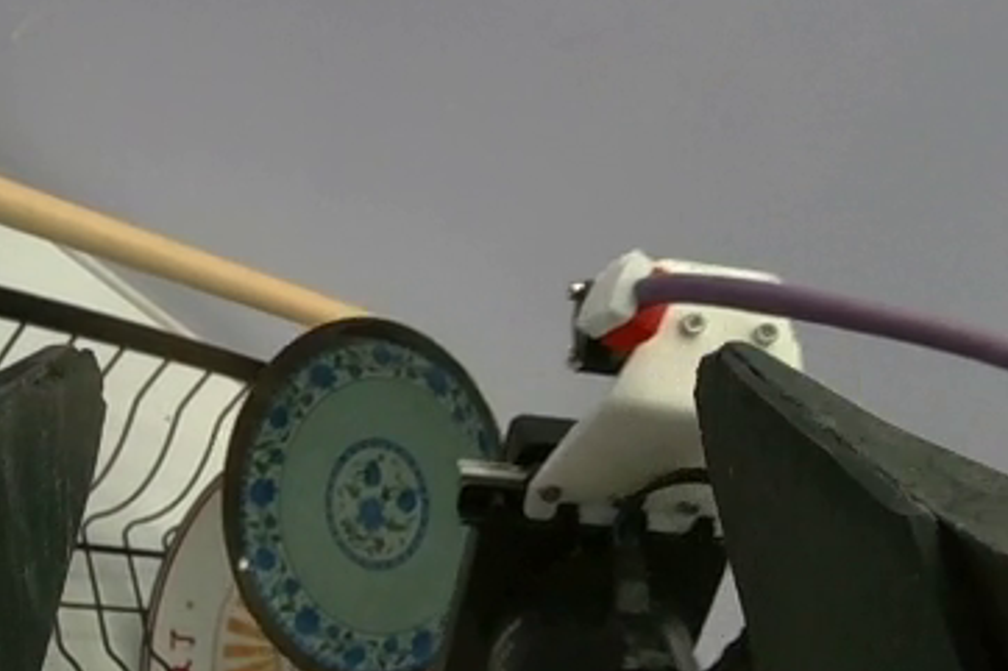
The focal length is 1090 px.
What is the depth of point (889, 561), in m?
0.091
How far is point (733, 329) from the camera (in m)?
0.270
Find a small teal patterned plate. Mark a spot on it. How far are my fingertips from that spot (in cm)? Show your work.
Where the fingertips would meet: at (399, 368), depth ≈ 14.9 cm
Small teal patterned plate: at (357, 427), depth ≈ 46.2 cm
Ahead = object depth - fingertip depth = 46.2 - 14.9 = 31.3 cm
Right of the fingertips ≈ -3.0 cm
Down from the fingertips ≈ 5.9 cm
Distance = sqrt(ahead^2 + right^2 + down^2) = sqrt(31.3^2 + (-3.0)^2 + 5.9^2) = 32.0 cm
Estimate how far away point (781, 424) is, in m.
0.119
